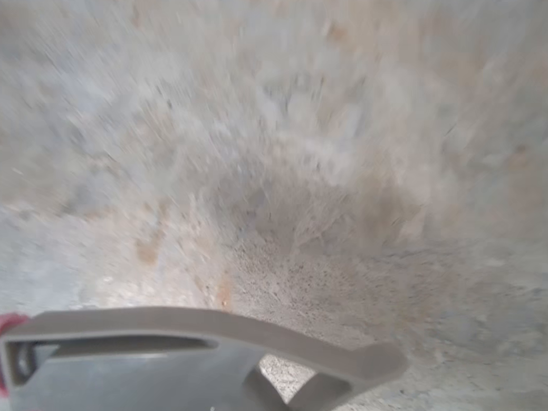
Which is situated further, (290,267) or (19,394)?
(290,267)

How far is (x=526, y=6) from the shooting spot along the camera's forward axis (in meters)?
0.162

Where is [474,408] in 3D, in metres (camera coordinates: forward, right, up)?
(0.156, 0.094, -0.089)

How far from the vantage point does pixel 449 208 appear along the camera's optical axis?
160 mm

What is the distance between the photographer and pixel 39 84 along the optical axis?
0.168 metres

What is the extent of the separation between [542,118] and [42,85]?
0.728ft

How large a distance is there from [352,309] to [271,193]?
0.062 m

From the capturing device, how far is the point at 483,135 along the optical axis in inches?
6.32

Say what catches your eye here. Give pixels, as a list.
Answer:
- grey-and-pink spray nozzle [166,388]

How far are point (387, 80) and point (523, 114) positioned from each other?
61 mm

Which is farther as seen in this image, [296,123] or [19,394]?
[296,123]

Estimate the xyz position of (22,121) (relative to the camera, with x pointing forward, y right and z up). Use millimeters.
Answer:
(168, -115, 35)

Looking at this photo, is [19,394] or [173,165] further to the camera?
[173,165]

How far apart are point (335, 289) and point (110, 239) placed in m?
0.107

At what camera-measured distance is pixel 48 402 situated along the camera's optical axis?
0.077 meters

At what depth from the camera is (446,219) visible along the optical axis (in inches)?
6.27

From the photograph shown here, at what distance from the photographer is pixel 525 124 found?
160 mm

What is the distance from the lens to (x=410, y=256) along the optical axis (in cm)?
15.9
